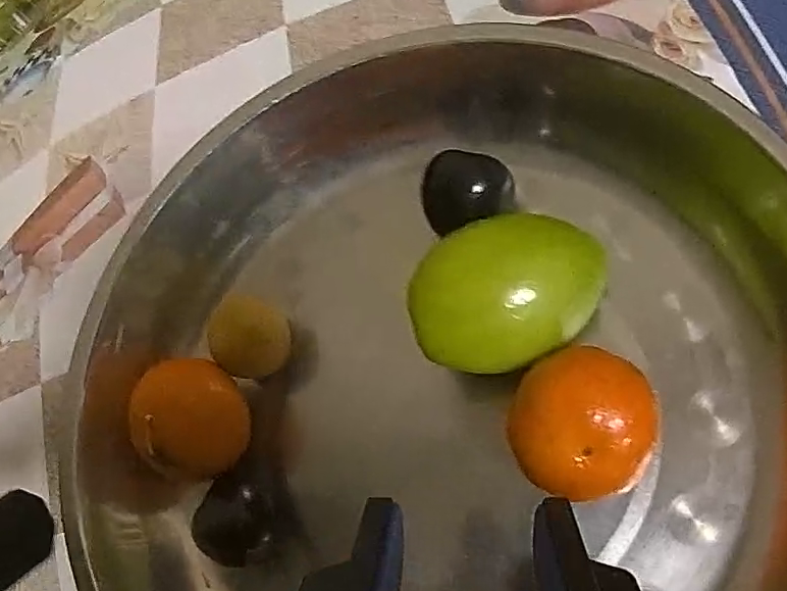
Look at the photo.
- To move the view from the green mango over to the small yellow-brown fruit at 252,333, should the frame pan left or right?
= left
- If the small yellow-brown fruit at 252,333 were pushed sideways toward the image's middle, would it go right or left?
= right
